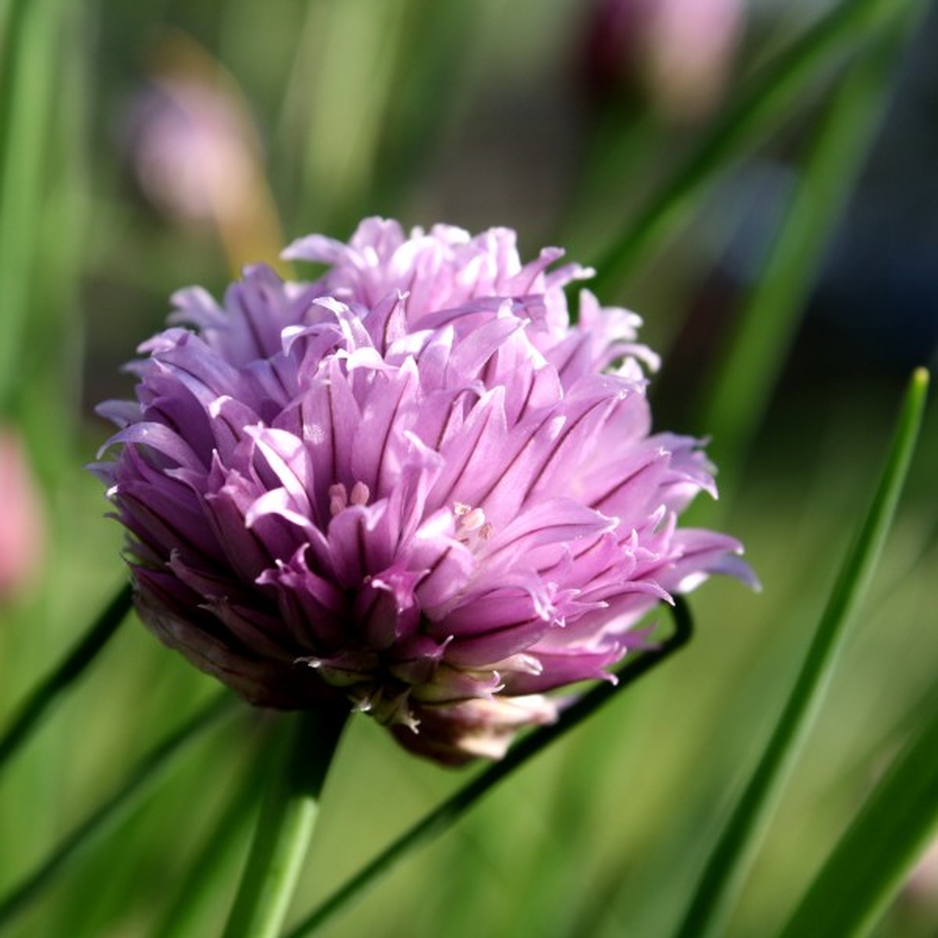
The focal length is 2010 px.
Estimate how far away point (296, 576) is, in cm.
10.3
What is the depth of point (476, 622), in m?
0.107
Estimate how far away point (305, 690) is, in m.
0.107
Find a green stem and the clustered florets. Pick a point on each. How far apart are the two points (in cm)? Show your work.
Green stem: pixel (285, 826), depth ≈ 10.8 cm
Clustered florets: pixel (407, 486), depth ≈ 10.5 cm
Difference in the image plane ≈ 1.9 cm
Depth difference = 10.8 - 10.5 = 0.3 cm
Total distance = √(difference in the image plane² + depth difference²) = √(1.9² + 0.3²) = 1.9 cm
